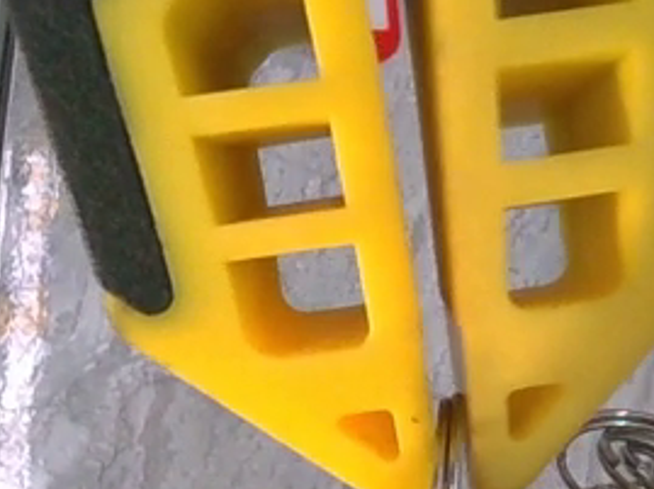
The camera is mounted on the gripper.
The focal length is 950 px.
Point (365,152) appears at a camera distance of 7.6cm.
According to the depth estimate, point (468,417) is 8.7cm from the camera.
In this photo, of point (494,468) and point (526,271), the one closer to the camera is point (494,468).
